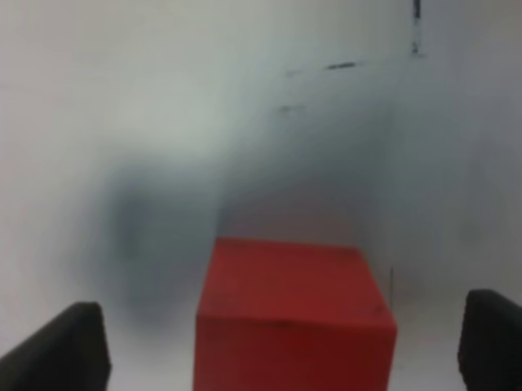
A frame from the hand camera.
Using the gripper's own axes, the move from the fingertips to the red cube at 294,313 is 0.003 metres to the right, 0.013 metres up and 0.015 metres back.
